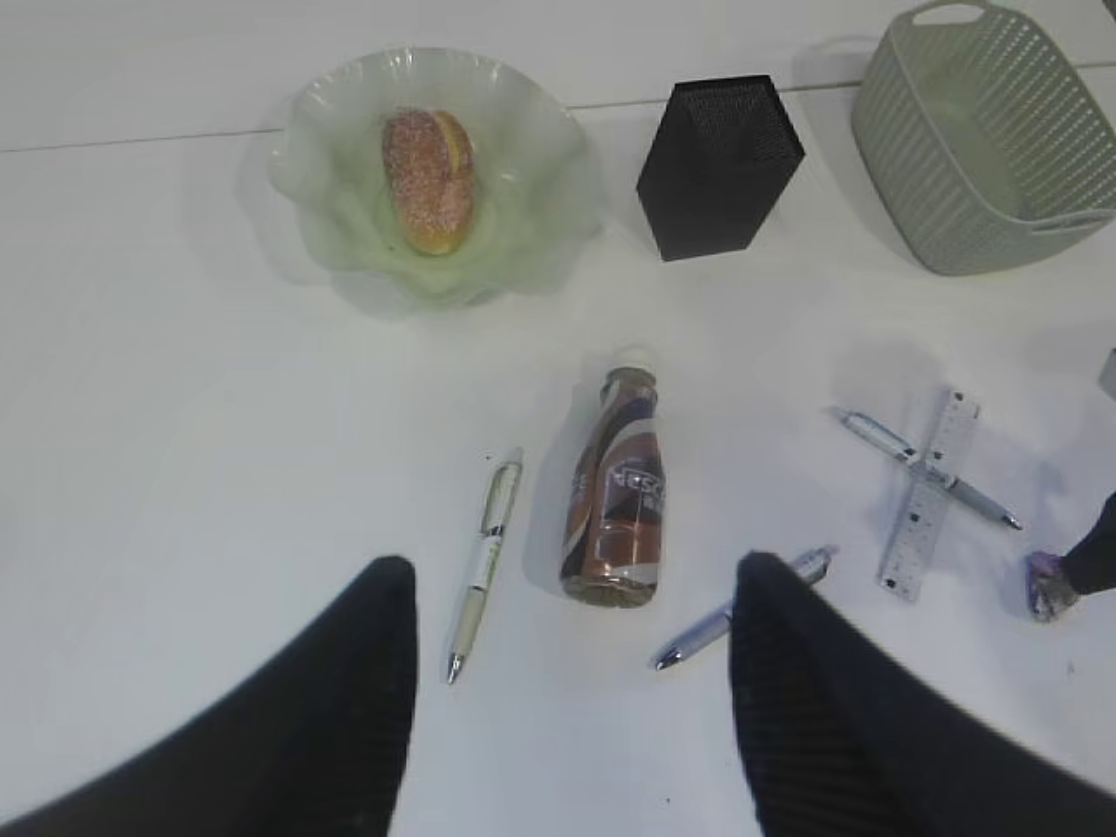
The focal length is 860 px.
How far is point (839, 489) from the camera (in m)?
0.585
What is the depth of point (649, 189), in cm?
64.4
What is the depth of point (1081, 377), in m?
0.660
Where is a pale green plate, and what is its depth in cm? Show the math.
Location: (536, 166)
Opposite edges: (290, 122), (597, 228)
Span in the image = √((597 − 290)² + (228 − 122)²) = 325 px
Real span ≈ 21.9 cm
Depth = focal length × real span ÷ span in the image = 860 × 21.9 ÷ 325 = 58.0 cm
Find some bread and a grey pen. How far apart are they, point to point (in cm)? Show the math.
Bread: pixel (428, 152), depth ≈ 56.9 cm
Grey pen: pixel (506, 480), depth ≈ 53.9 cm
Gap across the image ≈ 22.1 cm
Depth gap = 56.9 − 53.9 = 3.0 cm
Distance = √(gap across the image² + depth gap²) = √(22.1² + 3.0²) = 22.3 cm
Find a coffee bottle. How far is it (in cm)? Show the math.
Location: (614, 522)
Opposite edges: (574, 473), (666, 484)
Span in the image = √((666 − 574)² + (484 − 473)²) = 93 px
Real span ≈ 5.6 cm
Depth = focal length × real span ÷ span in the image = 860 × 5.6 ÷ 93 = 51.8 cm
